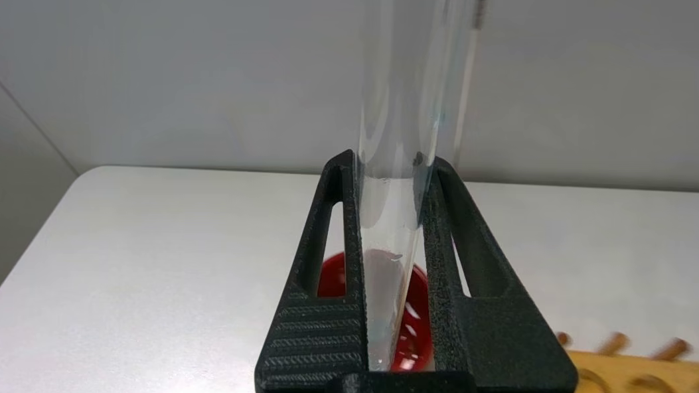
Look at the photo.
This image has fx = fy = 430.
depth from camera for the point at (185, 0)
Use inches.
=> 11.9in
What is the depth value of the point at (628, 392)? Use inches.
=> 8.1in
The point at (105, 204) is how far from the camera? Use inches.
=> 17.0in
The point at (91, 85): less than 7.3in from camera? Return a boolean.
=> false
